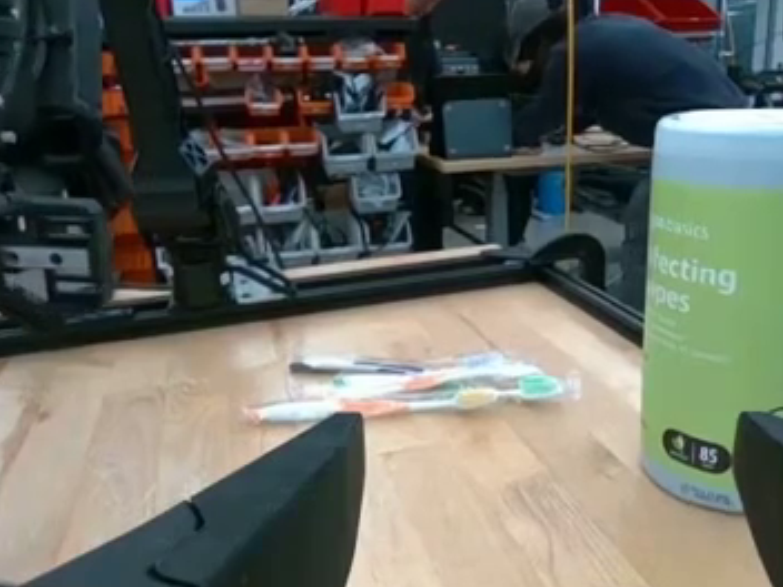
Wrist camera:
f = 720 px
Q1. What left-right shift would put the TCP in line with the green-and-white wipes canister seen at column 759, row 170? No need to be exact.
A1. From here, 12 cm right.

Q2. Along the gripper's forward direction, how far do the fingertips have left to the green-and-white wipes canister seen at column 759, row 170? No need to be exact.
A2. I'd say 24 cm.

